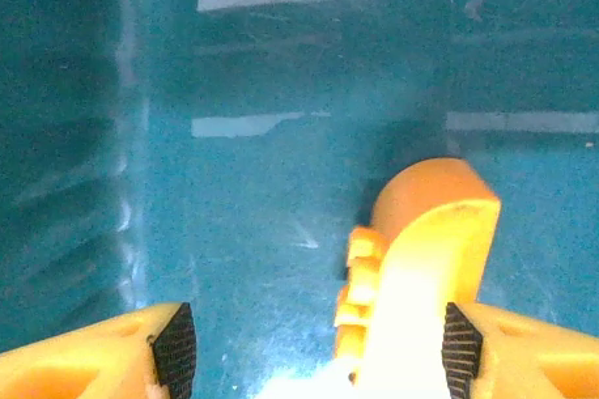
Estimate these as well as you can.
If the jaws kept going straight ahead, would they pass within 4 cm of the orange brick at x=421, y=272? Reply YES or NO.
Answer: YES
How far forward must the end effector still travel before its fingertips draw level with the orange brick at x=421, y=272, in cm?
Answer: 0.8 cm
